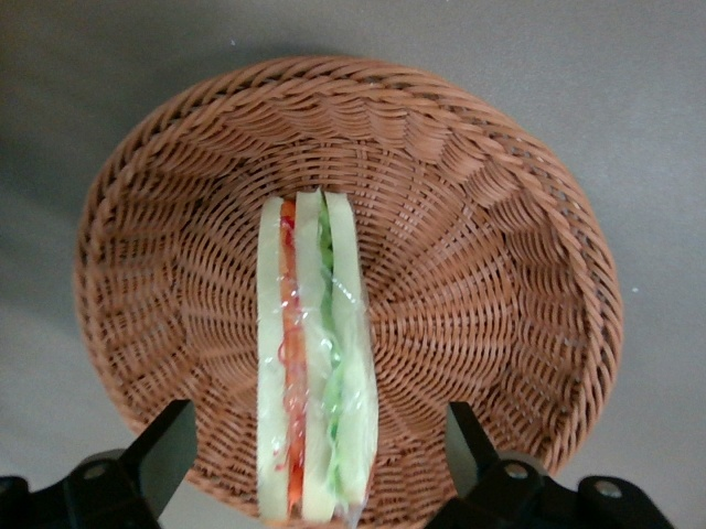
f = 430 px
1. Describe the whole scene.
A wrapped sandwich with pale bread and red and green fillings lies in a round brown woven basket. The basket sits on a plain grey surface. Two dark gripper fingers reach in from the bottom corners of the view.
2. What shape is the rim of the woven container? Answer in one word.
Round
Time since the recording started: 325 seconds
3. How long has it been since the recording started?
325 seconds
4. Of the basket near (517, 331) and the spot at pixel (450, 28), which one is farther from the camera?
The basket near (517, 331).
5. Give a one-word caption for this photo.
Sandwich
